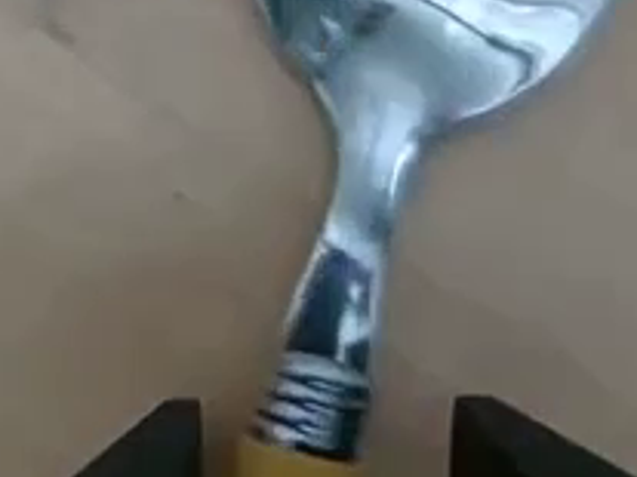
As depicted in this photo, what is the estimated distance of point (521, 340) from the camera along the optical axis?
0.333 feet

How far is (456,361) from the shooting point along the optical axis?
101mm

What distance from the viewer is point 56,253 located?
9.6 centimetres

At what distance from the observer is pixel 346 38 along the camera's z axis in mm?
96

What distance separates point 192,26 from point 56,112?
16mm

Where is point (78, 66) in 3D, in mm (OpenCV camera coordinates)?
(-24, -17, 97)

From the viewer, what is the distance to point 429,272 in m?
0.101

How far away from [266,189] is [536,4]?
0.031 metres

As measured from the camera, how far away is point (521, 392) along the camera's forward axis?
10.1 centimetres

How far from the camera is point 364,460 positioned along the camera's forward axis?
9.8cm

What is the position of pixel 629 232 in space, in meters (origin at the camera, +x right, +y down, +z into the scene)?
(0.031, -0.001, 0.103)

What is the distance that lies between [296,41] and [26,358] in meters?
0.041

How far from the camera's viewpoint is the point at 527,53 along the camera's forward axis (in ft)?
0.320

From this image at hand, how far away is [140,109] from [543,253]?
0.141 ft

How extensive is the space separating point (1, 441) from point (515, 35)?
0.063m

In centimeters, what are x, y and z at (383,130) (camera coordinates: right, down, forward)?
(0.6, -1.0, 9.6)

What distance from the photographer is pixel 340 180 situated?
0.097 m

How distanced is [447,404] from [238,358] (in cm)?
2.1
